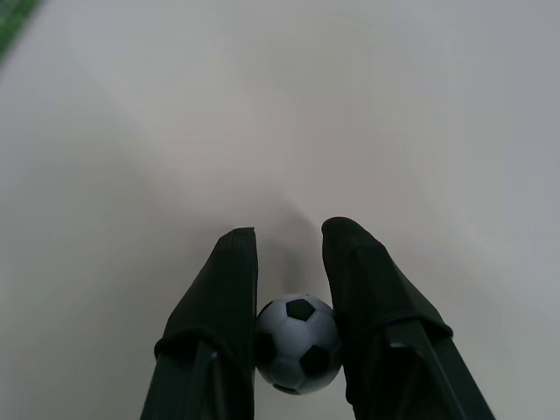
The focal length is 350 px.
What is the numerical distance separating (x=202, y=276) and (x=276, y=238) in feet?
0.147

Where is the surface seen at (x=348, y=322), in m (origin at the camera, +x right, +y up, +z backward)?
(0.015, -0.023, -0.069)

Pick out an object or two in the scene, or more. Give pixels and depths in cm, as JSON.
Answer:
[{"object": "soccer ball", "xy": [297, 344], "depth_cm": 7.2}]

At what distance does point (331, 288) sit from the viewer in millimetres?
85

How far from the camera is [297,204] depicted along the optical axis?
0.385 ft

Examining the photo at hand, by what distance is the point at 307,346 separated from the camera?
7.2 cm

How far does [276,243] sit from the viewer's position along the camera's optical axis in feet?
0.363

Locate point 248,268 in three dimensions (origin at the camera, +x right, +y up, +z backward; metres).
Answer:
(-0.006, -0.012, -0.071)

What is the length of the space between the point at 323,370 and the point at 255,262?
0.027m

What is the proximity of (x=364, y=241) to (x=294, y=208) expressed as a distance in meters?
0.043

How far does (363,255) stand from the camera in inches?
2.84

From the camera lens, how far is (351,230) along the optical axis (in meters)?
0.083

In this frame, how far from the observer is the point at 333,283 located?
8.3 centimetres

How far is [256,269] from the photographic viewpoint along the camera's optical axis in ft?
0.265
